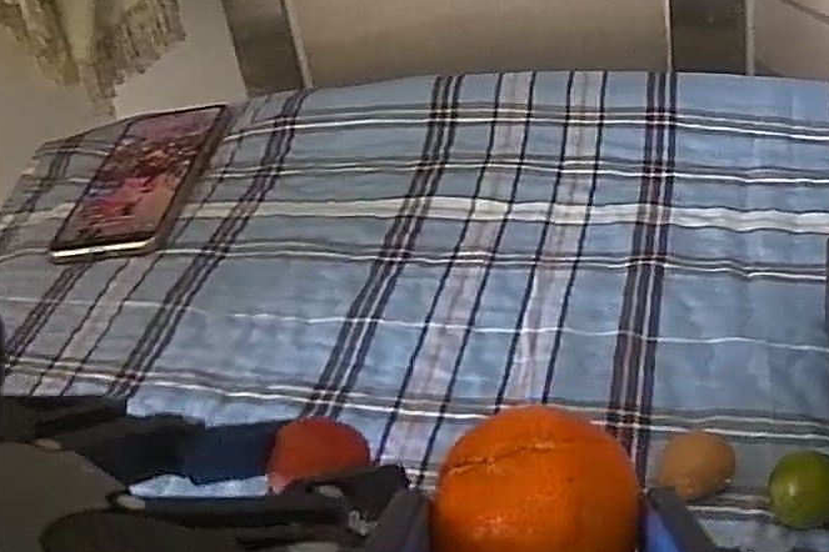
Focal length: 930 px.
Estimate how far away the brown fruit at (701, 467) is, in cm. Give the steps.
True size: about 2.7 cm
Endpoints: (662, 448), (730, 482)
Size in the image = sqrt((730 - 662)^2 + (482 - 448)^2) = 76 px
Distance from the camera = focal length * true size / size in the image = 930 * 2.7 / 76 = 33.0 cm
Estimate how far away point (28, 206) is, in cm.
56.5
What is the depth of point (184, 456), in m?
0.26
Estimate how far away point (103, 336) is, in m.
0.43
